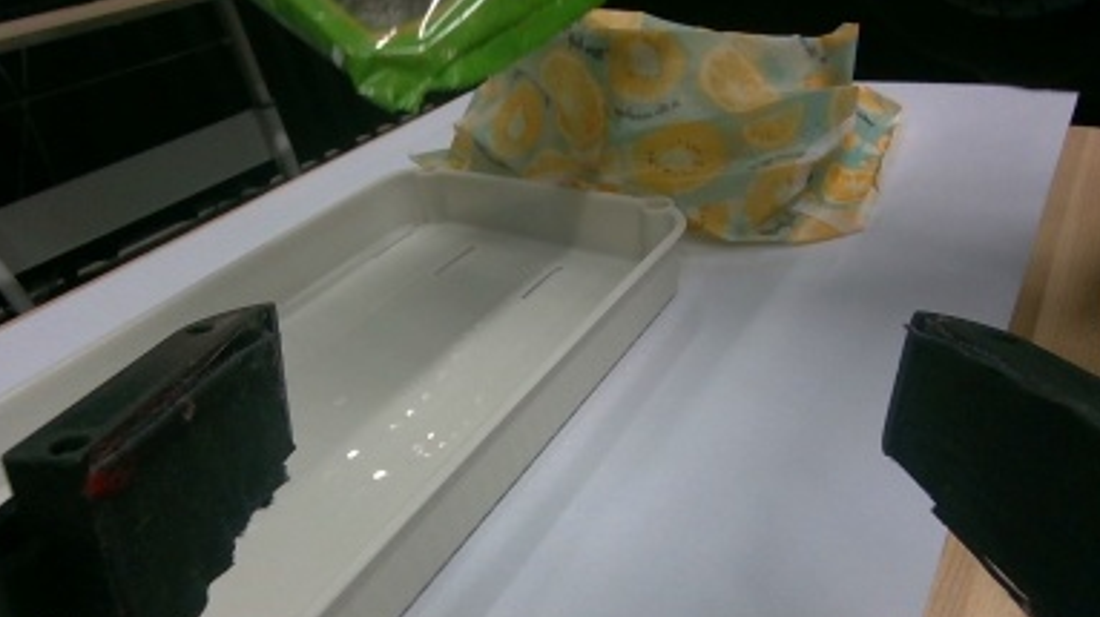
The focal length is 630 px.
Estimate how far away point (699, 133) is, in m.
0.318
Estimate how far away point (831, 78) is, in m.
0.349
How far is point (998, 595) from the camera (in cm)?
17.2
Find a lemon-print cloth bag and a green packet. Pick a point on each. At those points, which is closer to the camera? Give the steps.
Lemon-print cloth bag: at (725, 121), depth ~ 31.5 cm
Green packet: at (420, 27), depth ~ 21.1 cm
Comparison: 21.1 < 31.5
Closer to the camera: green packet
